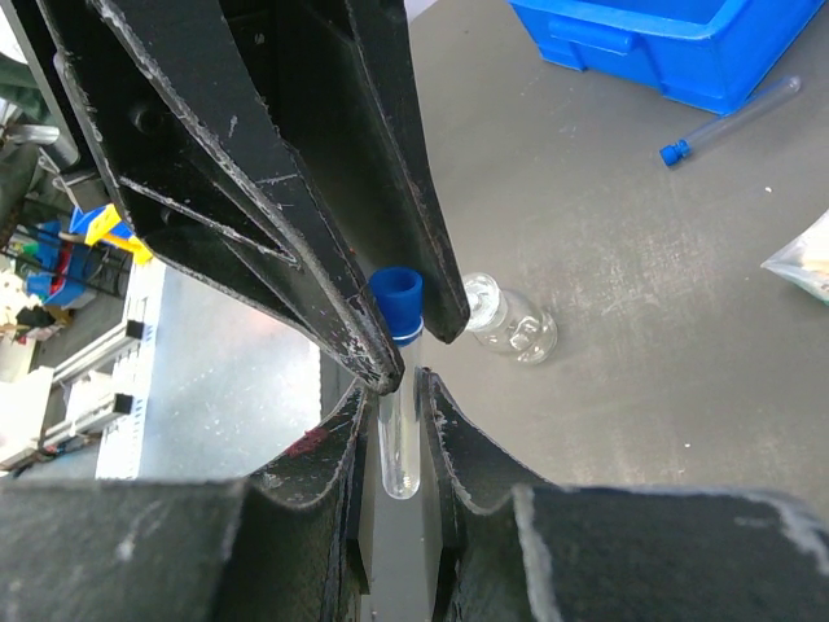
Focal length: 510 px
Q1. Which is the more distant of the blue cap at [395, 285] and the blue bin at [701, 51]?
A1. The farther one is the blue bin.

